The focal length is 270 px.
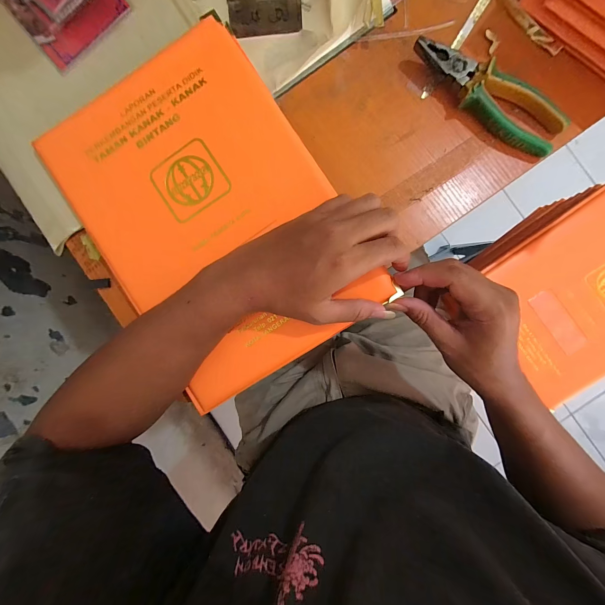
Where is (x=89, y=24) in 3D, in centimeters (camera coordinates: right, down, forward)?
(-23.5, -30.6, 29.8)

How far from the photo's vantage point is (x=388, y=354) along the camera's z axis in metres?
0.443

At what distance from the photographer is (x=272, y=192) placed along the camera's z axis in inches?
10.62

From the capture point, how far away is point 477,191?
0.955 ft

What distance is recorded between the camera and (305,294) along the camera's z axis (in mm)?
219

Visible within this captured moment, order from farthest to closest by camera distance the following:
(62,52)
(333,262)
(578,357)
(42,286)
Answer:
1. (42,286)
2. (578,357)
3. (62,52)
4. (333,262)

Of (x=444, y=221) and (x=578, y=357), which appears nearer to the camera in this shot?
(x=444, y=221)

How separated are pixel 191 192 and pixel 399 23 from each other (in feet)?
0.957

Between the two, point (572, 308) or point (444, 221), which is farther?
point (572, 308)

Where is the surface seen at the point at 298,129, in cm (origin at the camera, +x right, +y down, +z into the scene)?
(-0.4, -18.3, 28.6)

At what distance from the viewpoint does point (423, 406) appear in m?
0.406

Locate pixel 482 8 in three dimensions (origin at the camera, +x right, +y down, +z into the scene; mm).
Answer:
(193, -316, 291)

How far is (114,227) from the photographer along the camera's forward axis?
282mm

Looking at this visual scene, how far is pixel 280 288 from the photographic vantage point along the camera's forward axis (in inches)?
8.62

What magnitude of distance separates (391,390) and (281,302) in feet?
0.891

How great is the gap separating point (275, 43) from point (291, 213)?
19.6 centimetres

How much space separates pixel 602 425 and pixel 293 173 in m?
1.553

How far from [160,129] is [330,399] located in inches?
15.72

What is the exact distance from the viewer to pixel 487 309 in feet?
0.723

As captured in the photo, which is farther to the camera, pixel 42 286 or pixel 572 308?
pixel 42 286

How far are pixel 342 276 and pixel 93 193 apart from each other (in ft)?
0.889

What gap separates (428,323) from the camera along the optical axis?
253 mm

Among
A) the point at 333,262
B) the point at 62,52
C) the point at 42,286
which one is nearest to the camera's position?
the point at 333,262
